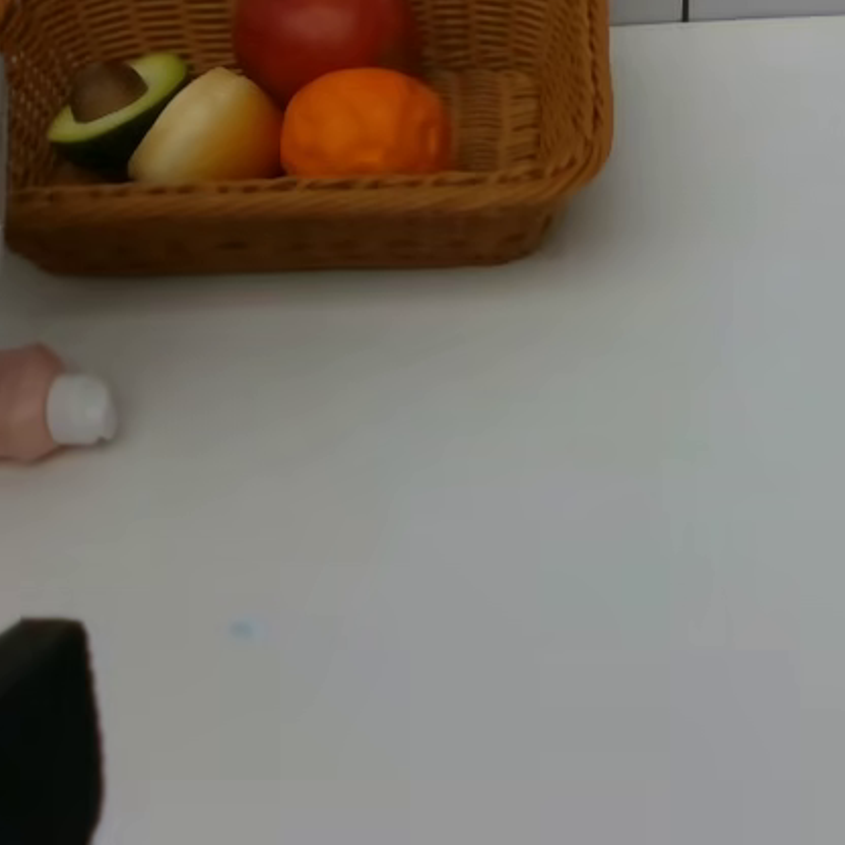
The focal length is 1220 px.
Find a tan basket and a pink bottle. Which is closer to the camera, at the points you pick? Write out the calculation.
Tan basket: at (510, 11), depth ≈ 61.2 cm
Pink bottle: at (19, 403), depth ≈ 45.9 cm
Comparison: 45.9 < 61.2
Closer to the camera: pink bottle
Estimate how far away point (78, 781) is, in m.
0.114
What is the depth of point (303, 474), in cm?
46.0
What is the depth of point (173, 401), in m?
0.491
